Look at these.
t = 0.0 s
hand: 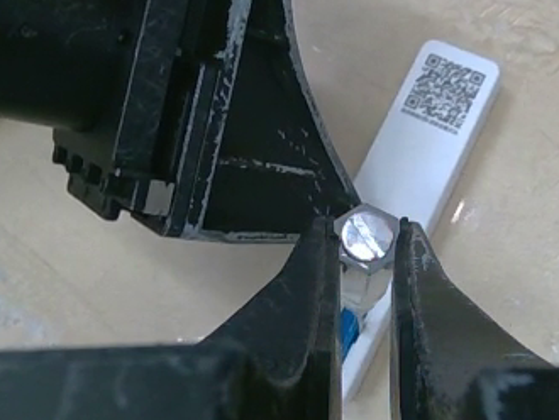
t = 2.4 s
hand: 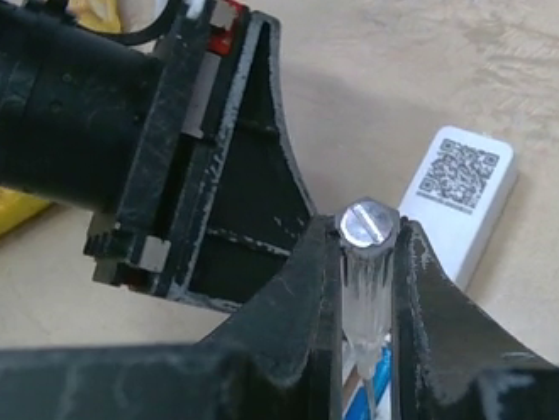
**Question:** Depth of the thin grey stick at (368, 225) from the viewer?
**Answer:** I'd say 13.0 centimetres.

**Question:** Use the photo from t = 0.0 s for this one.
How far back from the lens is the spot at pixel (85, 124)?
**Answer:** The camera is 19.6 centimetres from the spot at pixel (85, 124).

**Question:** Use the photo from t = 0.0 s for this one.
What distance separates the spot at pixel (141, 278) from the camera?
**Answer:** I'd estimate 31.5 centimetres.

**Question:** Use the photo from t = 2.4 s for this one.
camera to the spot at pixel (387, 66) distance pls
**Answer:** 33.5 centimetres, roughly.

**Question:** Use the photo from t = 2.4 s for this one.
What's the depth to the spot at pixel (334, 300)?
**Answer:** Around 10.5 centimetres.

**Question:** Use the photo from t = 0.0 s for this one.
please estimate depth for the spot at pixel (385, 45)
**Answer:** It's roughly 29.9 centimetres from the lens.

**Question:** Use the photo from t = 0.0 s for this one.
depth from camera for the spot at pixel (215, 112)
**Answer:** Approximately 18.7 centimetres.

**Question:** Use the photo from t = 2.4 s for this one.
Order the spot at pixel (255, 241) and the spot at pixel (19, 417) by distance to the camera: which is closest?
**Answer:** The spot at pixel (19, 417) is nearer.

